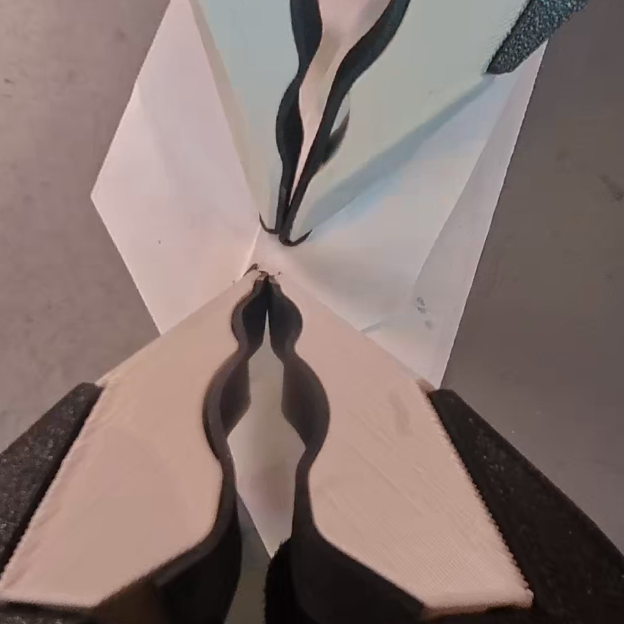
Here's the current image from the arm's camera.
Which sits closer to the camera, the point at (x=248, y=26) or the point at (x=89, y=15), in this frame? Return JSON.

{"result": "point at (x=248, y=26)"}

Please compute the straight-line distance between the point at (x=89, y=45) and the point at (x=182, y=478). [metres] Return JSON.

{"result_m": 0.129}

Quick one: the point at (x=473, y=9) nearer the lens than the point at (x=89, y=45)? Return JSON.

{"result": true}

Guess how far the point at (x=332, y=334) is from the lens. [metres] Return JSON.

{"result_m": 0.112}

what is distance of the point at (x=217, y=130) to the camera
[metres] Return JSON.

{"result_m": 0.158}

